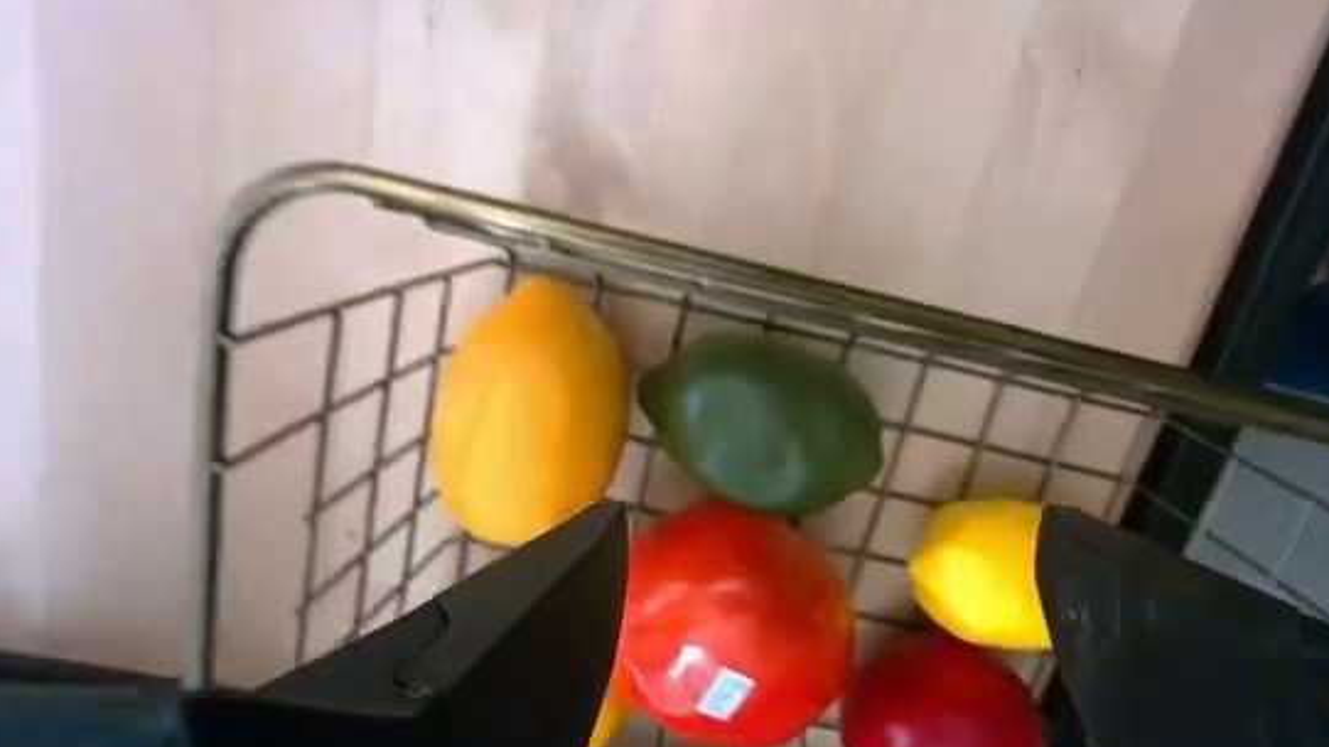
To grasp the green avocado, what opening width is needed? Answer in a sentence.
I'd say 4.8 cm.
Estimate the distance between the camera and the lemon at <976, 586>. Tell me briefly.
24.8 cm from the camera.
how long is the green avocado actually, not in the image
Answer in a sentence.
I'd put the green avocado at 7.5 cm.
